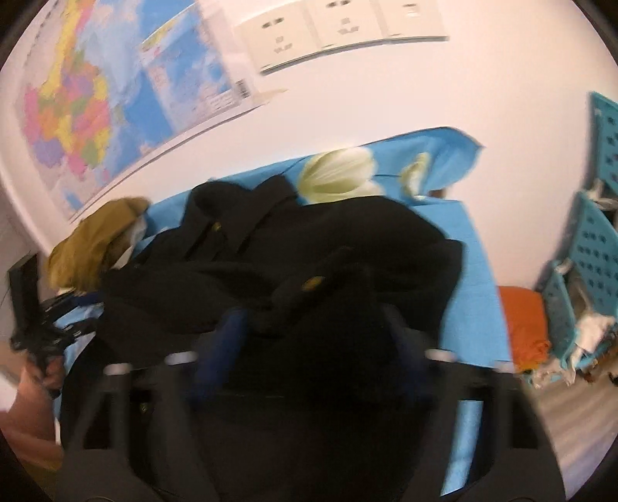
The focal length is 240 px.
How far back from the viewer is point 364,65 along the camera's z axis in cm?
22.4

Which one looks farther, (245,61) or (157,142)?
(157,142)

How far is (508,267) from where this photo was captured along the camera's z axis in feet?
1.38

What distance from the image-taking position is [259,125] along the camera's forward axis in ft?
1.01

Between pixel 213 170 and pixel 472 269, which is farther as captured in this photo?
pixel 213 170

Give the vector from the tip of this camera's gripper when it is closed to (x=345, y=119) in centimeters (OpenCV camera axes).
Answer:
(5.1, -21.4, 15.4)

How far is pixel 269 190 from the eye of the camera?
29.0cm

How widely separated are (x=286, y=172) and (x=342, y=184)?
84 millimetres

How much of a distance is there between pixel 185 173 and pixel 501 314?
18.57 inches

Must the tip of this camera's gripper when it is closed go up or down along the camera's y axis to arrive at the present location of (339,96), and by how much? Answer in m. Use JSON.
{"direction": "up", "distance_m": 0.238}

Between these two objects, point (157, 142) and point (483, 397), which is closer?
point (483, 397)

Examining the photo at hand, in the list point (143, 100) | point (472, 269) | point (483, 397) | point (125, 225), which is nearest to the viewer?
point (483, 397)

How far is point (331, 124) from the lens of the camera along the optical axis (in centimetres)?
29.2

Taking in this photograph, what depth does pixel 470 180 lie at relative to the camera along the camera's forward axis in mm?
307

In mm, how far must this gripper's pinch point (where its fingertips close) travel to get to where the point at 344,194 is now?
236

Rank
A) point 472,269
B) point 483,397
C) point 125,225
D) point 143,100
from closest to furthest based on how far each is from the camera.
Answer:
point 483,397, point 472,269, point 143,100, point 125,225

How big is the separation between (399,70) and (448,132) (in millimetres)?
101

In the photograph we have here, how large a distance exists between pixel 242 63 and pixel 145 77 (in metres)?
0.18

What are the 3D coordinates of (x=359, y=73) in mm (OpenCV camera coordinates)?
(65, -223, 234)

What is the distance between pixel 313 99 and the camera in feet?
0.89

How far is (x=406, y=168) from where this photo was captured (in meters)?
0.29

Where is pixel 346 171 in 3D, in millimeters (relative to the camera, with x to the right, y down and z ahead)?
(54, -111, 315)

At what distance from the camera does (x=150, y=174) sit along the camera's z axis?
0.39 m

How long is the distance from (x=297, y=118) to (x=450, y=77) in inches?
8.68

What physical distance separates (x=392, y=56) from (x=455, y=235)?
22.7 centimetres

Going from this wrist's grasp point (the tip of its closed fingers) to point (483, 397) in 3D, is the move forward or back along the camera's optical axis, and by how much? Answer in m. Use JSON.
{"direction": "back", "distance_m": 0.079}

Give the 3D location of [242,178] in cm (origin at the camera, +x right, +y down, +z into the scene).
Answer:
(-10.2, -11.5, 35.6)
